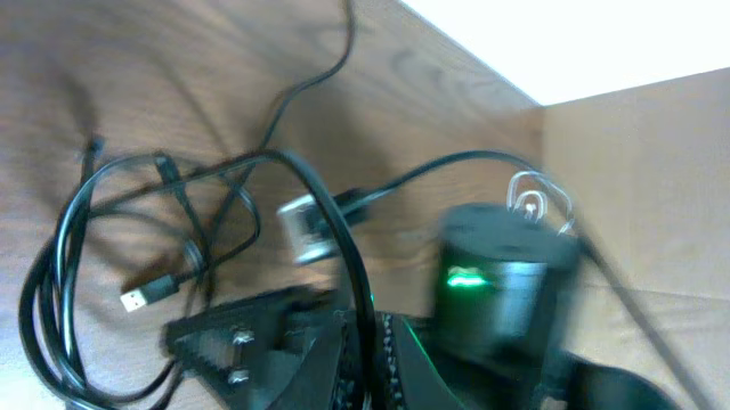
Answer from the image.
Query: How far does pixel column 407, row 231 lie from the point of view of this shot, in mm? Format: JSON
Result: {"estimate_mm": 481}
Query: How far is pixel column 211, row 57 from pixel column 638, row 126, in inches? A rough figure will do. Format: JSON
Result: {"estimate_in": 32}
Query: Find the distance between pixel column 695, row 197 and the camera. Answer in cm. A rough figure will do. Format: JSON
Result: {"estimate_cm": 67}
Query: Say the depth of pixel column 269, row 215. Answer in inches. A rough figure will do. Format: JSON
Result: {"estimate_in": 13}
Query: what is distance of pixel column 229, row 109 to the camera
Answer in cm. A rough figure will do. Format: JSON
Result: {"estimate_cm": 31}
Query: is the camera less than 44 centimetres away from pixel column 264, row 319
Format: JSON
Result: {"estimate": true}
